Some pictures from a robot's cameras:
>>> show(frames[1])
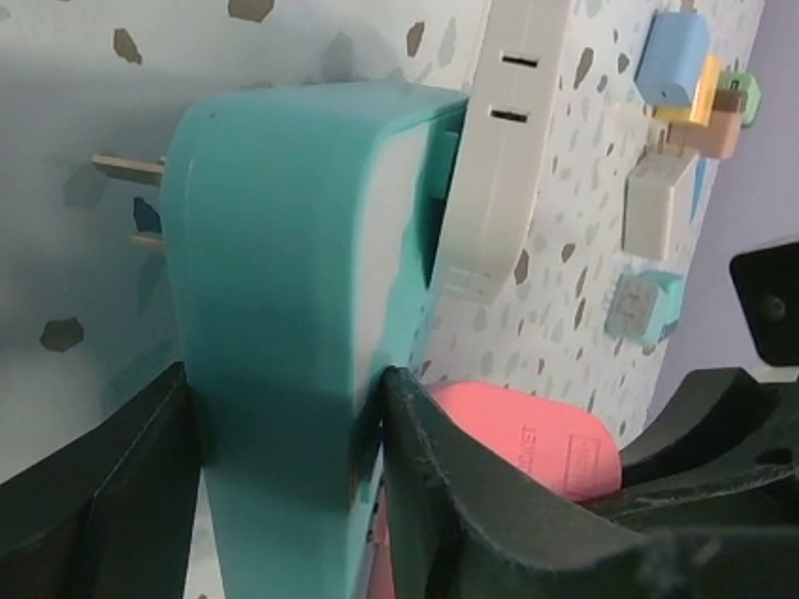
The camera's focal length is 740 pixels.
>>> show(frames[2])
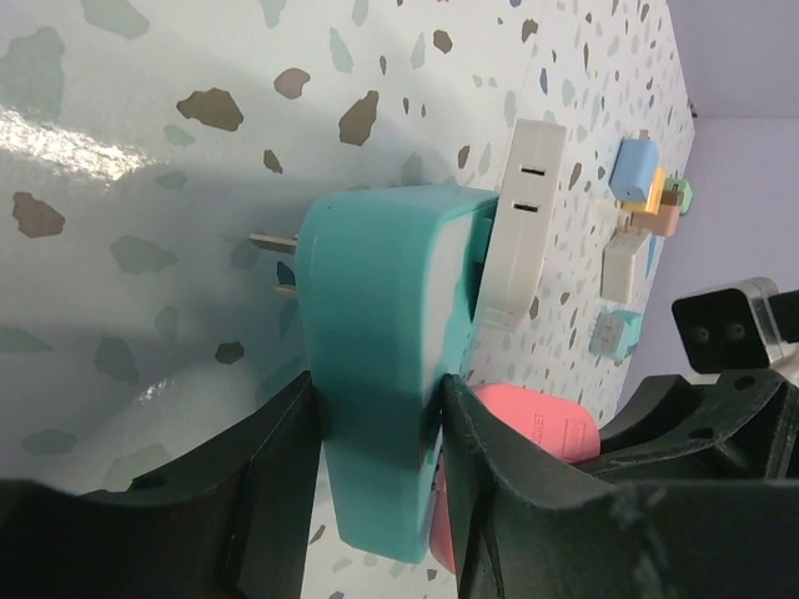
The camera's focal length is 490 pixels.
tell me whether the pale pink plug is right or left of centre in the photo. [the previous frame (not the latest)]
Right
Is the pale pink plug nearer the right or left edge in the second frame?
Right
